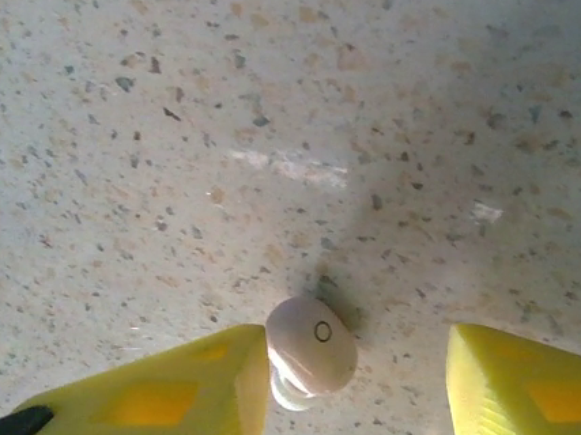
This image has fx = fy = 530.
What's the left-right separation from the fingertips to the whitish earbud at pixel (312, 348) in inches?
Looks like 0.3 in left.
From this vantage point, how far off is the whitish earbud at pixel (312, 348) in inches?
Approximately 4.0 in.
